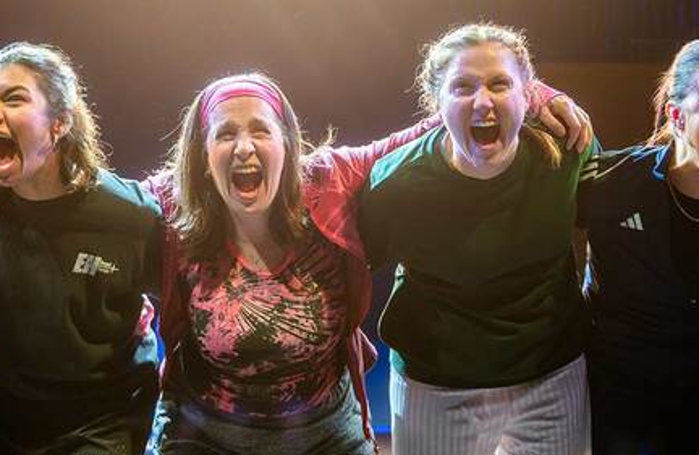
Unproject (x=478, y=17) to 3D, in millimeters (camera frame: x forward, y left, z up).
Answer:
(7813, -1189, 1963)

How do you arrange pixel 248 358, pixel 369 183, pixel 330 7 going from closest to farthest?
1. pixel 248 358
2. pixel 369 183
3. pixel 330 7

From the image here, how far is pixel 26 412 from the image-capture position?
6.52 ft

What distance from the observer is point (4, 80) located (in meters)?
2.01

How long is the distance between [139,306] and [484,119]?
1.00 meters

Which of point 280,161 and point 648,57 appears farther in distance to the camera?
point 648,57

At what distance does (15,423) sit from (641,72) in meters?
7.06

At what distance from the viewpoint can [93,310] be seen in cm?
200

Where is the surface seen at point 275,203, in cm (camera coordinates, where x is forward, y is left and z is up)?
(208, 19, 6)

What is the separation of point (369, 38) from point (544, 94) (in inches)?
215

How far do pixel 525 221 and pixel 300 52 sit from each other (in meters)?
5.69

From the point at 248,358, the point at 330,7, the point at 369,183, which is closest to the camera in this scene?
the point at 248,358

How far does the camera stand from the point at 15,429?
1990 mm

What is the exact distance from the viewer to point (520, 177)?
2.20m

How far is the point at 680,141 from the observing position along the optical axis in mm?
2260

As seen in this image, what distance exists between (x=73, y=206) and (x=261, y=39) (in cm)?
574

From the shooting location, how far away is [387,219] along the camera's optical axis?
2203mm

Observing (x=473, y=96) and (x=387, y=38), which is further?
(x=387, y=38)

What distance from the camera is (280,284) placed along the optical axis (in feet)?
6.51

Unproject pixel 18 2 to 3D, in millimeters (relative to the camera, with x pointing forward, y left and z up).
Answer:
(7260, 3026, 2062)

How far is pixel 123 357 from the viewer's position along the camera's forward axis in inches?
81.8

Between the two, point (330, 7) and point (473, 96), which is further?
point (330, 7)

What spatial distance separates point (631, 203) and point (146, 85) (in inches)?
238
